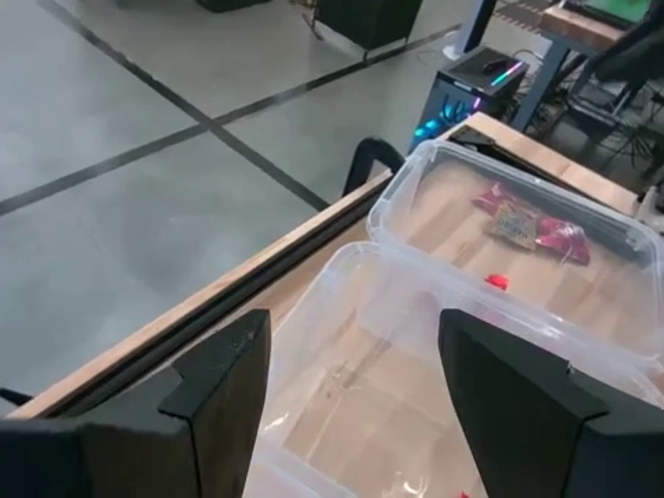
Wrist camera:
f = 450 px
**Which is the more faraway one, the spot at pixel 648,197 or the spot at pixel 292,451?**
The spot at pixel 648,197.

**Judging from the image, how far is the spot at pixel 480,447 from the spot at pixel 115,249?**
1.68 meters.

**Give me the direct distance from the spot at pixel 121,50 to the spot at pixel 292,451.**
2.80 meters.

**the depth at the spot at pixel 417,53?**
3.26 meters.

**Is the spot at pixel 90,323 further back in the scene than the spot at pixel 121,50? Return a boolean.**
False

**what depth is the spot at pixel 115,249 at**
1.56 meters.

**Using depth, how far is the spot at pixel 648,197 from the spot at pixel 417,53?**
2.86 meters.

